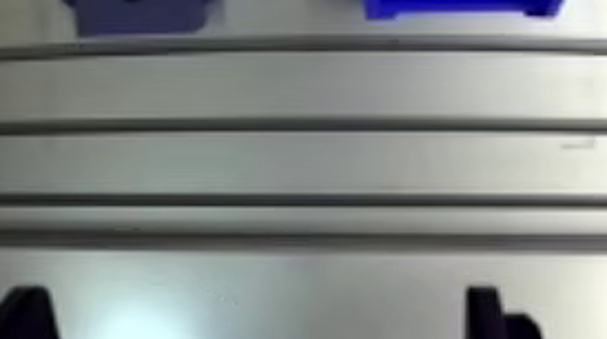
<question>Any idea how far the point at (134, 156) is from the point at (457, 78)?
(a) 126 mm
(b) 209 mm</question>
<answer>(b) 209 mm</answer>
<question>Need depth of the point at (519, 249) from the camera.
(a) 779 mm
(b) 520 mm</question>
<answer>(b) 520 mm</answer>
<question>From the viewpoint of this shot, is the point at (417, 167) under 300 mm away?
(a) Yes
(b) No</question>
<answer>(b) No</answer>
<question>what's the real distance the point at (65, 116) to the point at (519, 249)
(a) 523 mm
(b) 302 mm
(c) 904 mm</question>
<answer>(b) 302 mm</answer>
<question>So how far away from us is the point at (134, 156) in this picture?
(a) 169 mm
(b) 964 mm
(c) 302 mm
(d) 540 mm</question>
<answer>(d) 540 mm</answer>
<question>How far is the point at (457, 78) from where the picture was taken?
(a) 251 mm
(b) 127 mm
(c) 498 mm
(d) 986 mm</question>
<answer>(c) 498 mm</answer>
